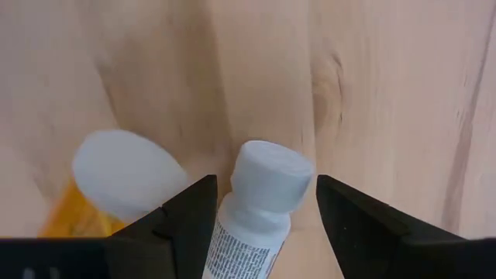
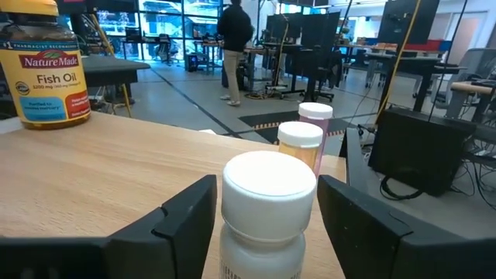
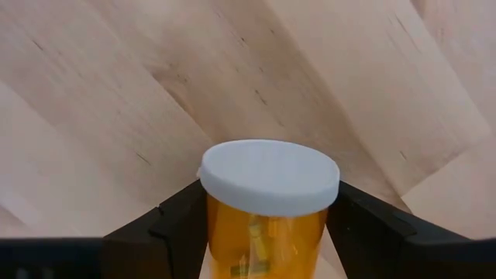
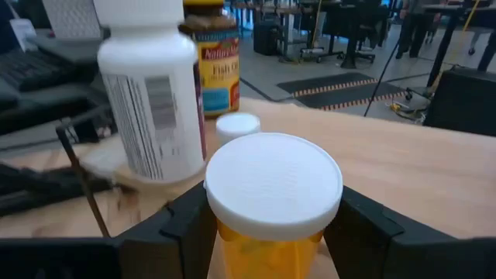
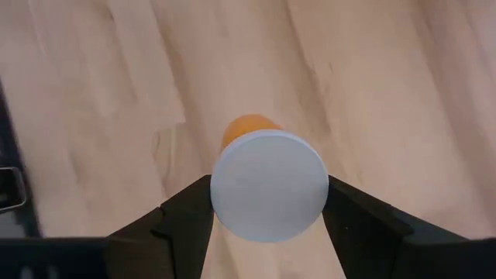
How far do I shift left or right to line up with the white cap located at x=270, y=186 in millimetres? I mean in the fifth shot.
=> 2 mm to the left.
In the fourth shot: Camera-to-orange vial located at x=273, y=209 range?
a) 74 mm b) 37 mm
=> a
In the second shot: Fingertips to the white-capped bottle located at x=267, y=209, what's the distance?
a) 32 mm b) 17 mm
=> a
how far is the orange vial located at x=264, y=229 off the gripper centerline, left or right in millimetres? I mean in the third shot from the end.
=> 5 mm to the left.
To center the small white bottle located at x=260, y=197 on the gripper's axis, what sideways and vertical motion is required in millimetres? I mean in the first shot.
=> 5 mm to the left and 1 mm down.
